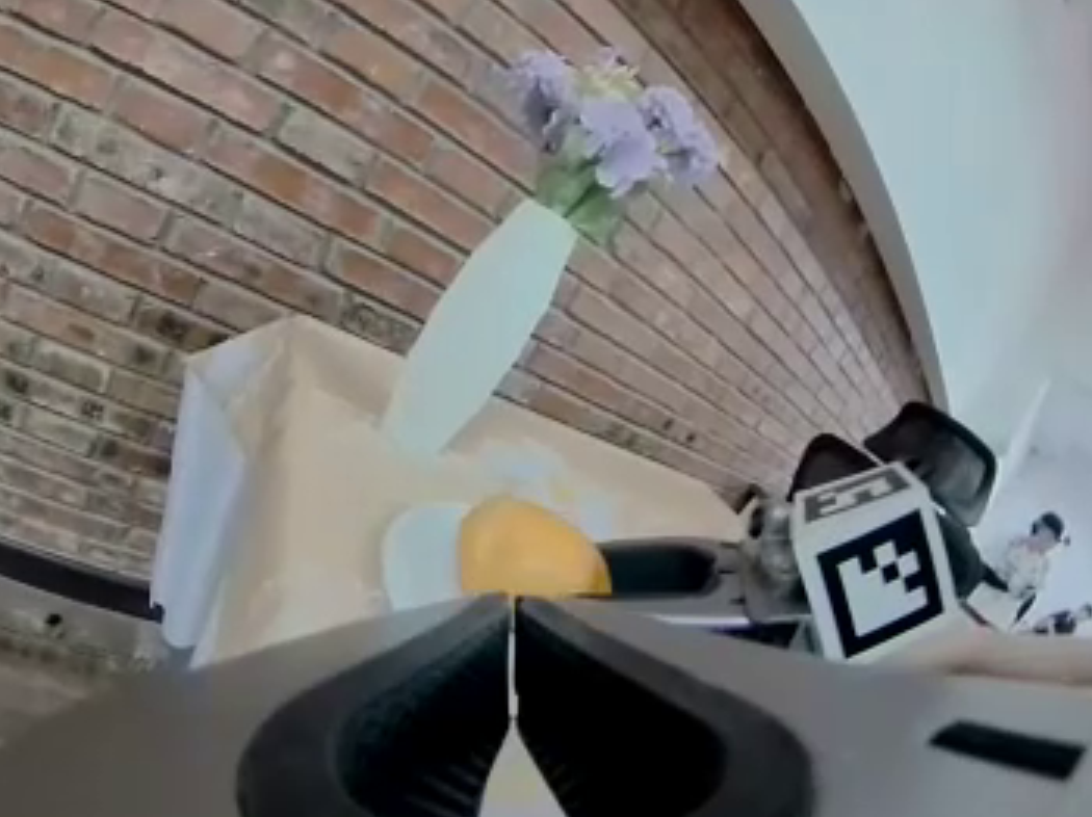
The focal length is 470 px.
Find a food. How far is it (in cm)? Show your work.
Location: (516, 544)
Edge pixels: (460, 545), (594, 545)
Span in pixels = 594 - 460 = 134 px
Physical span ≈ 7.2 cm
Distance = focal length × physical span / span in pixels = 470 × 7.2 / 134 = 25.3 cm
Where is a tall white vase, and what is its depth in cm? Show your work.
Location: (482, 322)
Edge pixels: (438, 306), (519, 354)
Span in pixels = √((519 - 438)² + (354 - 306)²) = 94 px
Physical span ≈ 7.2 cm
Distance = focal length × physical span / span in pixels = 470 × 7.2 / 94 = 36.0 cm
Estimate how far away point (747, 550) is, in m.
0.237
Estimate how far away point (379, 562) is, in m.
0.242
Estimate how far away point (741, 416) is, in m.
1.121
